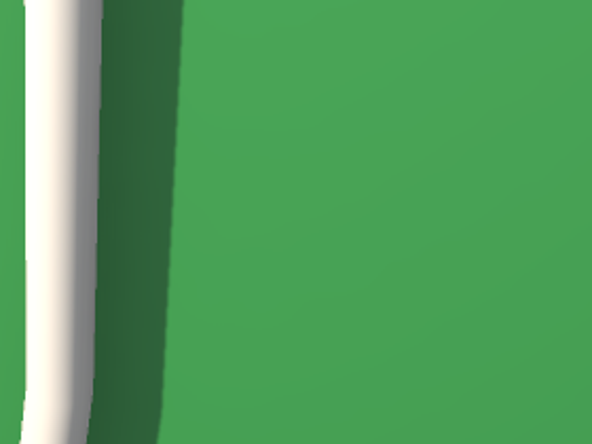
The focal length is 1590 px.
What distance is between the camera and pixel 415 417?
0.11 meters

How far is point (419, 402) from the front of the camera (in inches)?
4.44

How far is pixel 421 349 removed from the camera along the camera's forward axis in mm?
111

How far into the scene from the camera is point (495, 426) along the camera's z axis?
11.3cm

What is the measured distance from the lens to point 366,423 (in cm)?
11.4

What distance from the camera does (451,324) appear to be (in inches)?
4.31

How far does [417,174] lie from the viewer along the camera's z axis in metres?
0.10
